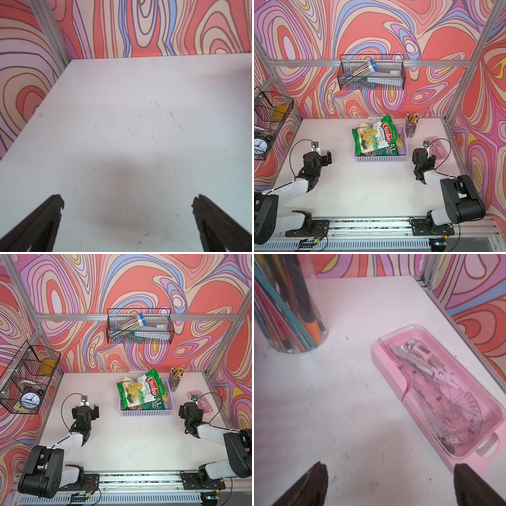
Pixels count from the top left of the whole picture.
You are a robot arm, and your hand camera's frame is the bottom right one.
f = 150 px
The lateral offset of the pink geometry case at 438,395 from the gripper fingertips is 5.6 cm right.
The picture puts the pink geometry case at 438,395 at a depth of 20.2 cm.
